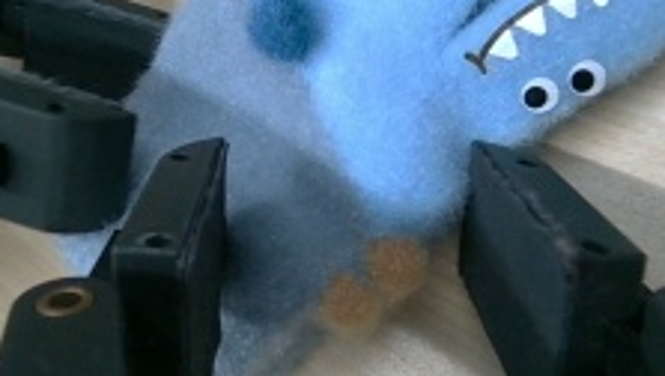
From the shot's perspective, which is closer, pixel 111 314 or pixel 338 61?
pixel 111 314

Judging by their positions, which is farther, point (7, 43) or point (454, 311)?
point (7, 43)

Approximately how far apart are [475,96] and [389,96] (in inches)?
0.55

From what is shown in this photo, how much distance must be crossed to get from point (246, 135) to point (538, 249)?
6.1cm

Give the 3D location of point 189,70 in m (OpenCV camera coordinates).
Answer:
(-0.028, -0.023, 0.124)

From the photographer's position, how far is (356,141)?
0.110 metres

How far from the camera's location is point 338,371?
0.119m

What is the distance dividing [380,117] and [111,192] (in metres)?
0.047

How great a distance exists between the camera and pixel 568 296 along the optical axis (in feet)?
0.227

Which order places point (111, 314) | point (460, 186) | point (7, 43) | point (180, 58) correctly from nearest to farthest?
point (111, 314) < point (460, 186) < point (180, 58) < point (7, 43)

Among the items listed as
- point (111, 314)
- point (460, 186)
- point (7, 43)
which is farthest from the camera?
point (7, 43)

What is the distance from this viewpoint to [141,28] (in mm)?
136

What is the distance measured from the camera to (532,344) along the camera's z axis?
0.254 feet

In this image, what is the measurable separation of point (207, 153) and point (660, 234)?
2.67 inches

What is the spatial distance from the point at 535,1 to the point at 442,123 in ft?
0.081

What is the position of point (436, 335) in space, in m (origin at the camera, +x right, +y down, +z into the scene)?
(0.017, 0.024, 0.112)

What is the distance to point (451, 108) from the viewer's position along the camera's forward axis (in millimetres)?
107

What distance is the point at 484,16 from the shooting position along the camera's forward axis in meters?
0.108

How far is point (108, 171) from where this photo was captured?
0.104 meters

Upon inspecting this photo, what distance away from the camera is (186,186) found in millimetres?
80

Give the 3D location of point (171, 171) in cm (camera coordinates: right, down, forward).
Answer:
(-2.2, -0.2, 8.6)

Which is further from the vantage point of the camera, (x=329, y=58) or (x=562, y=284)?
(x=329, y=58)
